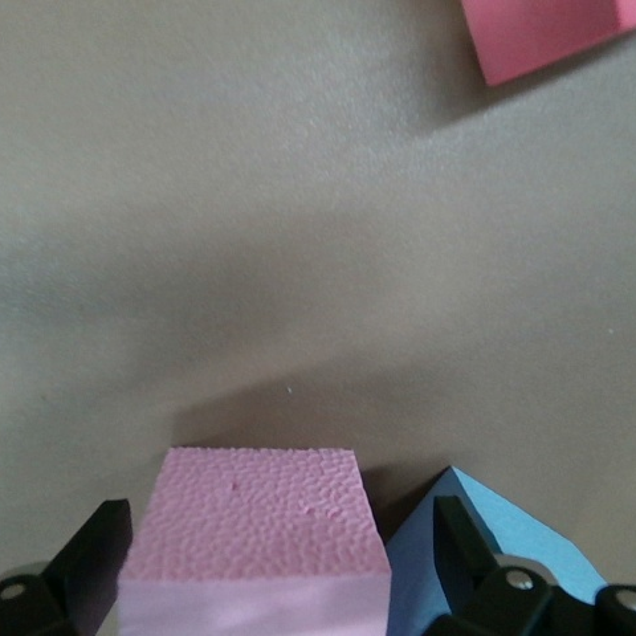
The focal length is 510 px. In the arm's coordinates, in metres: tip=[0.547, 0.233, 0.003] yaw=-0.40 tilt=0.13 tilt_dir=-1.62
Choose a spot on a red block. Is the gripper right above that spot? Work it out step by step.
Red block: pixel (566, 33)
Going straight down, the gripper lands at: (283, 493)
Gap right in the image: about 0.062 m
Gap up in the image: about 0.128 m
Image right, in the arm's axes = (cos(yaw), sin(yaw)) = (cos(-0.40), sin(-0.40)) = (0.921, -0.389)
Image up, in the arm's axes = (-sin(yaw), cos(yaw)) = (0.389, 0.921)
Move = gap right * image right + gap up * image up = 0.062 * (0.921, -0.389) + 0.128 * (0.389, 0.921) = (0.107, 0.094) m
New position = tip + move = (0.547, 0.233) + (0.107, 0.094) = (0.654, 0.327) m
Length of the move = sqrt(0.107^2 + 0.094^2) = 0.142 m
Lined up (within 0.02 m)? 0.142 >= 0.02, so no
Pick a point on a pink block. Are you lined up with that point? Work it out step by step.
Pink block: pixel (255, 531)
Going straight down, the gripper lands at: (283, 493)
Gap right in the image: about -0.006 m
Gap up in the image: about 0.015 m, after correcting for the viewing angle (in raw pixels, the point is below the landing spot)
Image right, in the arm's axes = (cos(yaw), sin(yaw)) = (cos(-0.40), sin(-0.40)) = (0.921, -0.389)
Image up, in the arm's axes = (-sin(yaw), cos(yaw)) = (0.389, 0.921)
Move = gap right * image right + gap up * image up = -0.006 * (0.921, -0.389) + 0.015 * (0.389, 0.921) = (0.000, 0.016) m
New position = tip + move = (0.547, 0.233) + (0.000, 0.016) = (0.547, 0.249) m
Length of the move = sqrt(0.000^2 + 0.016^2) = 0.016 m
Lined up (within 0.02 m)? 0.016 < 0.02, so yes
